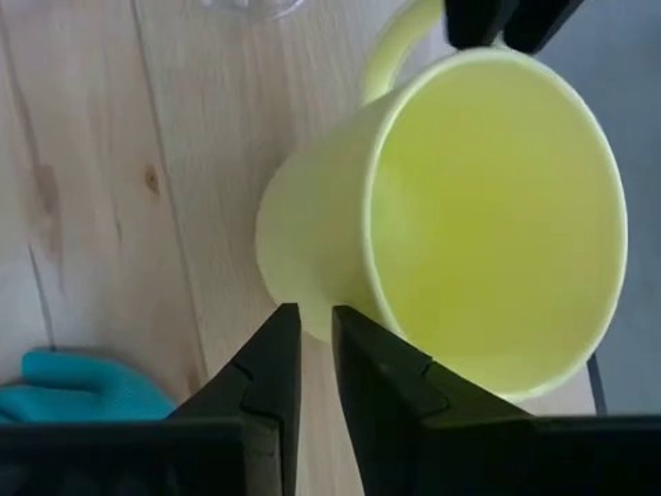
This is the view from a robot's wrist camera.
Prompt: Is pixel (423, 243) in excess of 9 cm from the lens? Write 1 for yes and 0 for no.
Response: 1

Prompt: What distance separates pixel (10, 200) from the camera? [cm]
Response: 26 cm

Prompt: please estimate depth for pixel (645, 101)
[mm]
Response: 1876 mm

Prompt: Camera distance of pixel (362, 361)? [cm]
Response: 8 cm

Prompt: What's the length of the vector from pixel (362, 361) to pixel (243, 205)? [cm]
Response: 11 cm

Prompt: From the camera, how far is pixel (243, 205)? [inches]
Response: 7 in

